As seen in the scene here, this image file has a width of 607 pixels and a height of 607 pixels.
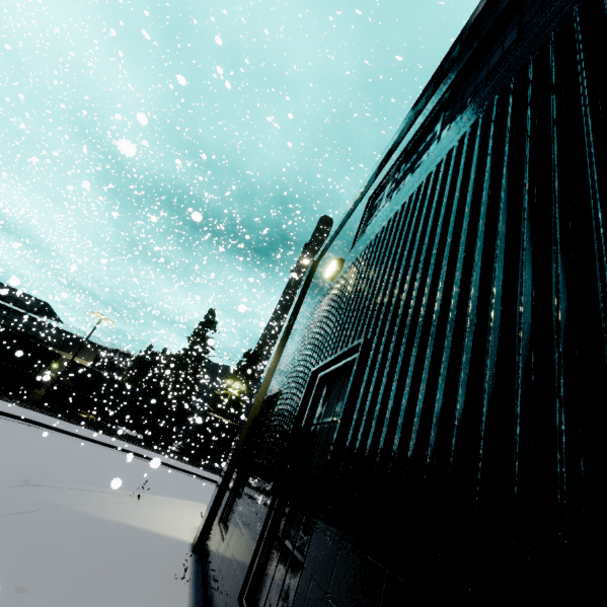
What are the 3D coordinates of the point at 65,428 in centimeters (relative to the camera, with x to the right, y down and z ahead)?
(-1399, 735, 1895)

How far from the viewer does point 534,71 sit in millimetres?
2363

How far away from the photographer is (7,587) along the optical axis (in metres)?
3.26

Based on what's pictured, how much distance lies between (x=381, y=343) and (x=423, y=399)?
3.07ft

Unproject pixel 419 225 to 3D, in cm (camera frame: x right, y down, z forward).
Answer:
(113, -76, 317)

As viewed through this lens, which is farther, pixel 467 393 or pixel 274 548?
pixel 274 548

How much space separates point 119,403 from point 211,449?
1041 cm

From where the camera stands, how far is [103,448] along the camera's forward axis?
1917cm

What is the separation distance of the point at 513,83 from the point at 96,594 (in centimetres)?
668

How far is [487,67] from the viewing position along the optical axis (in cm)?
383

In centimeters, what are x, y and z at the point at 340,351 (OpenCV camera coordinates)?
(41, 52, 354)

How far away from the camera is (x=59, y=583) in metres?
3.67

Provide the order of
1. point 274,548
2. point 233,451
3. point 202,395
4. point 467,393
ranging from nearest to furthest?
1. point 467,393
2. point 274,548
3. point 233,451
4. point 202,395

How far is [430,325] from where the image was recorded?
2.12m

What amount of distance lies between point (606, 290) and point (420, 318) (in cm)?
120

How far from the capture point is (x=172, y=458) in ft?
94.2

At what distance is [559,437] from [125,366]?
57.3 meters

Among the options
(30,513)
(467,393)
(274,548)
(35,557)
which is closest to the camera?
(467,393)

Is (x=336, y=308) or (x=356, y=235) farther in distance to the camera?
(x=356, y=235)

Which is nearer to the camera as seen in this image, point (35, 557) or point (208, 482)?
point (35, 557)

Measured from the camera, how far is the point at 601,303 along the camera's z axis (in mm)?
1121

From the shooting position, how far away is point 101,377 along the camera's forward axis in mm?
30500

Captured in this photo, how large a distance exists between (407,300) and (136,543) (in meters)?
6.56
